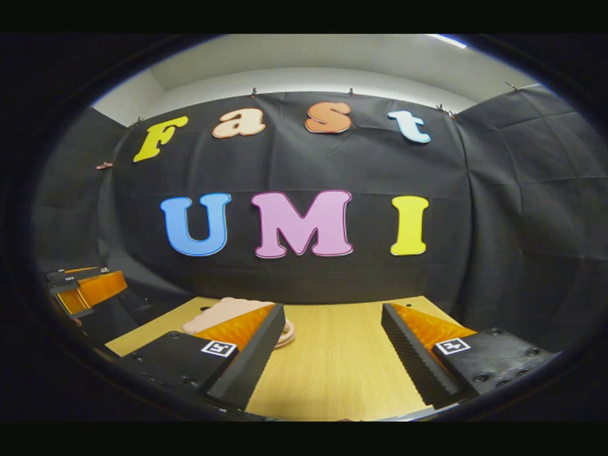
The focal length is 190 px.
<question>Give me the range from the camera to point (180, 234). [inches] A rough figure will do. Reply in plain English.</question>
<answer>Somewhere near 27 inches.</answer>
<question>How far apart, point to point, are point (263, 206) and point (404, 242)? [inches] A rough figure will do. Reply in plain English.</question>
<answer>I get 22 inches.</answer>
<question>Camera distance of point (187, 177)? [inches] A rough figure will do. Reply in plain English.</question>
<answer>26 inches, roughly.</answer>
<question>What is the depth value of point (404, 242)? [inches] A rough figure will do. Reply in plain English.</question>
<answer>The camera is 26 inches from point (404, 242).</answer>
